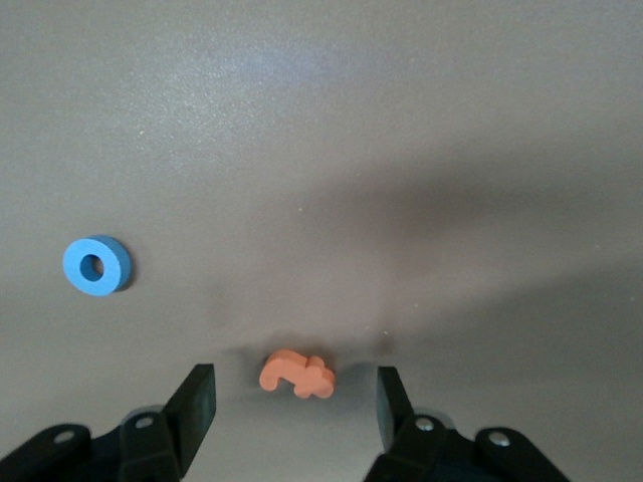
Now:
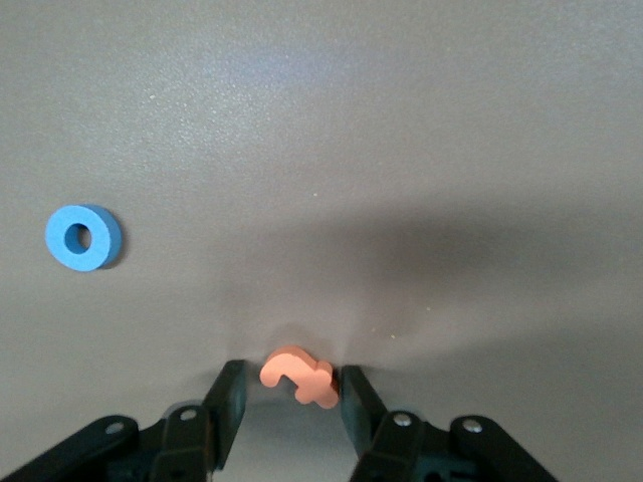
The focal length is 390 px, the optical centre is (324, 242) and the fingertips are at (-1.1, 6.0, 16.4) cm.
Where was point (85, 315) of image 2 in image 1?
[107, 333]
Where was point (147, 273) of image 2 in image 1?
[156, 292]
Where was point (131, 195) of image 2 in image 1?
[134, 223]
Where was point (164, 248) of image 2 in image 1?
[169, 269]
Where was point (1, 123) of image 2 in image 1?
[12, 168]
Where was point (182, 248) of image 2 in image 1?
[185, 267]
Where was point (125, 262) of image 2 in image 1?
[135, 284]
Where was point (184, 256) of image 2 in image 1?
[188, 274]
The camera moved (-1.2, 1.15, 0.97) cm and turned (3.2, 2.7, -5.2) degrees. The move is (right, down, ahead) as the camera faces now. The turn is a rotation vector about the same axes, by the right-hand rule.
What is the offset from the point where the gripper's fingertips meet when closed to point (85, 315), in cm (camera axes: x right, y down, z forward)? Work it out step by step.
Match in image 1: (107, 333)
Lens distortion: small
With the camera's turn undone = (107, 333) rotated by (-3.2, -2.7, 5.2) degrees = (70, 337)
Shift in y = 337 − 315 = 22 px
Pixels from centre = 337 − 242 = 95 px
Depth = (focal length × move down − pixels from centre × move ahead) / shift = (390 × 1.15 − 95 × 0.97) / 22 = (448.5 − 92.15) / 22 = 356.35 / 22 = 16.2 cm
Right of the camera = (x − centre x) × depth / focal length = (85 − 324) × 16.2 / 390 = -9.9 cm
Down from the camera = (y − centre y) × depth / focal length = (315 − 242) × 16.2 / 390 = 3.0 cm
Offset = (right, down, depth) − fingertips = (-9.9, 3.0, 16.2) − (-1.1, 6.0, 16.4) = (-8.8, -3.0, -0.2) cm
Between the fingers? no
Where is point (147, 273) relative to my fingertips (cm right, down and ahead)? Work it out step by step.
Match in image 1: (156, 292)
Lens distortion: small
With the camera's turn undone = (156, 292) rotated by (-3.2, -2.7, 5.2) degrees = (127, 299)
Shift in y = 299 − 273 = 26 px
Pixels from centre = 299 − 242 = 57 px
Depth = (focal length × move down − pixels from centre × move ahead) / shift = (390 × 1.15 − 57 × 0.97) / 26 = (448.5 − 55.29) / 26 = 393.21 / 26 = 15.1 cm
Right of the camera = (x − centre x) × depth / focal length = (147 − 324) × 15.1 / 390 = -6.9 cm
Down from the camera = (y − centre y) × depth / focal length = (273 − 242) × 15.1 / 390 = 1.2 cm
Offset = (right, down, depth) − fingertips = (-6.9, 1.2, 15.1) − (-1.1, 6.0, 16.4) = (-5.8, -4.8, -1.3) cm
Between the fingers? no
